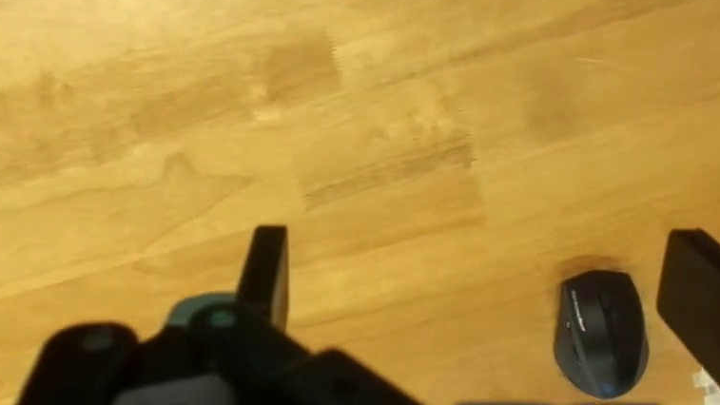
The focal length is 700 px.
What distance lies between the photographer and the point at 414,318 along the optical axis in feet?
1.82

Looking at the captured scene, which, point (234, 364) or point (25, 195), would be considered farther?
point (25, 195)

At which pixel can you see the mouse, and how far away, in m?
[604,341], 0.528 m

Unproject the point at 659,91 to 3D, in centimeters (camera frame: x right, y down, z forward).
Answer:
(23.1, -8.6, 54.5)

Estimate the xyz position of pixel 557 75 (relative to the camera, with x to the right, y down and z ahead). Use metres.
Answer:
(0.152, -0.098, 0.538)

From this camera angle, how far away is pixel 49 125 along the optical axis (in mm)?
519

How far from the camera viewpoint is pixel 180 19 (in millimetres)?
513

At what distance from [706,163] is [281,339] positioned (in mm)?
527

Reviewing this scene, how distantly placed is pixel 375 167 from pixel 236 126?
11.1 centimetres

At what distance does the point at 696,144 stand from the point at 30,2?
518 mm

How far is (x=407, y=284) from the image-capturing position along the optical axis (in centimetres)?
55.1

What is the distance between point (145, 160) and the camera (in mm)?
527

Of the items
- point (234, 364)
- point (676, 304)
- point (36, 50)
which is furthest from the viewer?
point (36, 50)

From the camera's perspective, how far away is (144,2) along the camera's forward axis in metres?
0.51

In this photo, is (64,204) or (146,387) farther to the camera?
(64,204)

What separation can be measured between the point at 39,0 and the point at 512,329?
440mm

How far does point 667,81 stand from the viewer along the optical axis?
1.784ft

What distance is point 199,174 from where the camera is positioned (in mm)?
531
